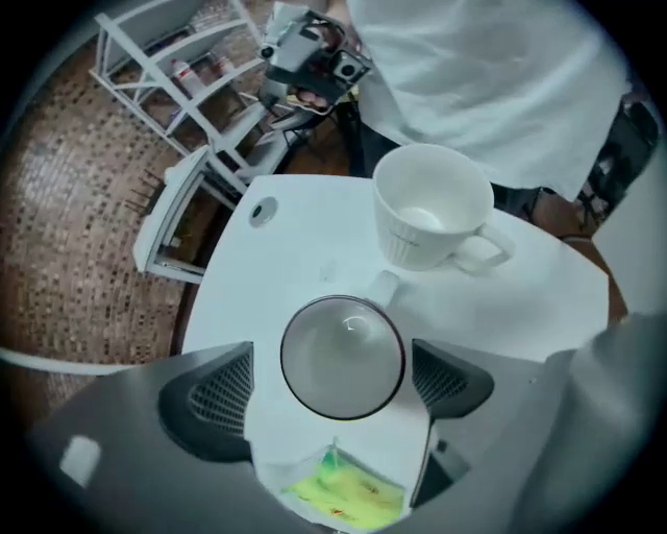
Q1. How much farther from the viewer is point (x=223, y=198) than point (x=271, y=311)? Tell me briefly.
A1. The additional distance from the camera to point (x=223, y=198), beyond point (x=271, y=311), is 119 centimetres.

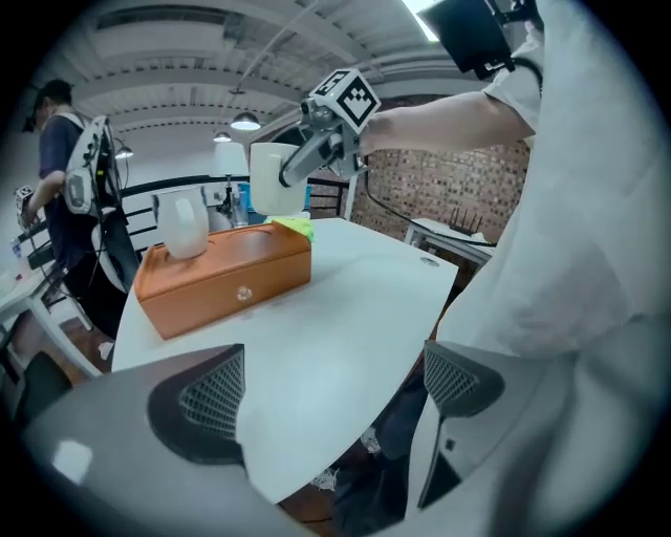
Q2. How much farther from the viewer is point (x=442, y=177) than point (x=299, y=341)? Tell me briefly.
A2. The additional distance from the camera to point (x=442, y=177), beyond point (x=299, y=341), is 137 centimetres.

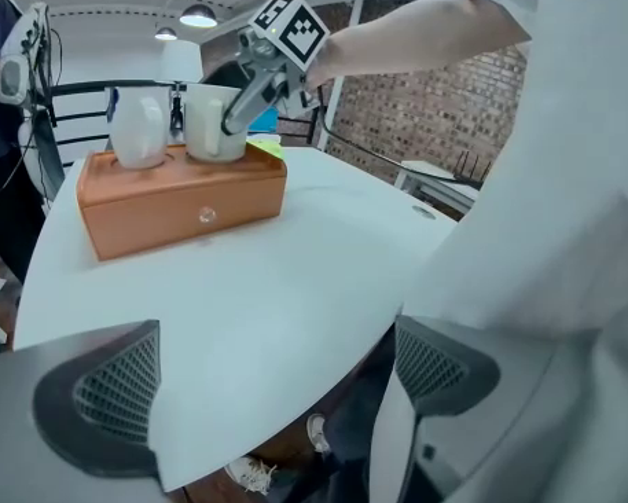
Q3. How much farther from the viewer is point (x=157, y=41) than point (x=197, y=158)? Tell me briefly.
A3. The additional distance from the camera to point (x=157, y=41), beyond point (x=197, y=158), is 198 centimetres.

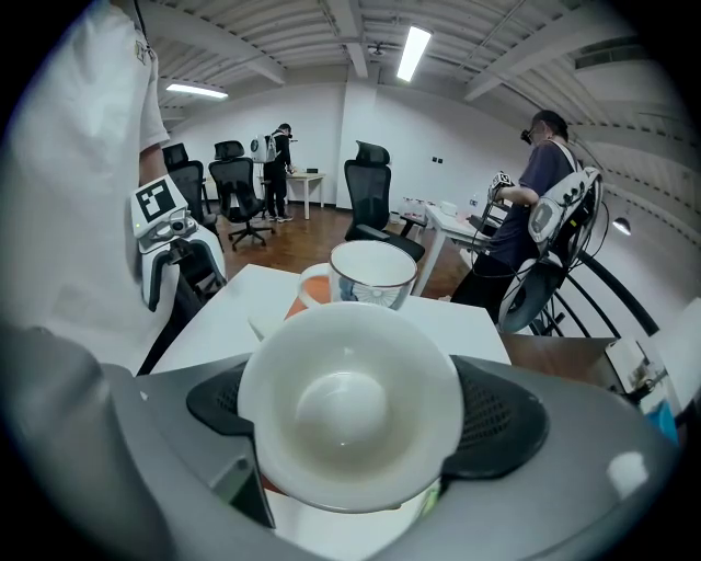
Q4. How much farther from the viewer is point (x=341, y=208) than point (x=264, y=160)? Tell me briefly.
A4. The additional distance from the camera to point (x=341, y=208), beyond point (x=264, y=160), is 167 centimetres.

